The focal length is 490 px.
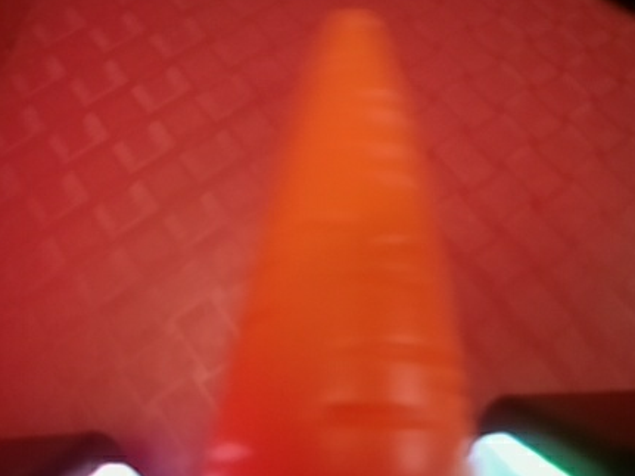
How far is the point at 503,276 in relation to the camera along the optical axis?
9.0 cm

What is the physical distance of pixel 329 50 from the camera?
10.4 centimetres

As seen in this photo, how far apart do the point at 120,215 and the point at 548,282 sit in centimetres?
8.1

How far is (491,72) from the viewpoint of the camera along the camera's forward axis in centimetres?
10.4

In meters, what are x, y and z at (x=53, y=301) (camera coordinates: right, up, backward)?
(-0.048, -0.011, -0.085)

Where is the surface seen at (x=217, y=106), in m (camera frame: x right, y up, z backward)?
(-0.020, 0.026, -0.098)

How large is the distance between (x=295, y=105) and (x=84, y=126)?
4.2cm

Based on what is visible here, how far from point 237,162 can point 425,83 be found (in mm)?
42

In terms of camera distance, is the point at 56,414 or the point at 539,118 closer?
the point at 56,414

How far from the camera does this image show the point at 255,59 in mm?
102

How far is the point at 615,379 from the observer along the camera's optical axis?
0.09 metres

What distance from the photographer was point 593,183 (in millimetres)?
97

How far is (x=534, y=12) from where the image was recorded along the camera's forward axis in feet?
0.36

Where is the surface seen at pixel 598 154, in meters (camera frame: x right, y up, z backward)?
(0.058, 0.017, -0.100)

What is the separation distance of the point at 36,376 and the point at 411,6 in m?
0.11

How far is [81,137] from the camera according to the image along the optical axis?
0.311ft

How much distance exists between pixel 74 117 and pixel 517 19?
9.7 cm

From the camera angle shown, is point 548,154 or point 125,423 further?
point 548,154

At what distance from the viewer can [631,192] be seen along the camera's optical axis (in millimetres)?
97

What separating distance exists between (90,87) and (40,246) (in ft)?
0.11
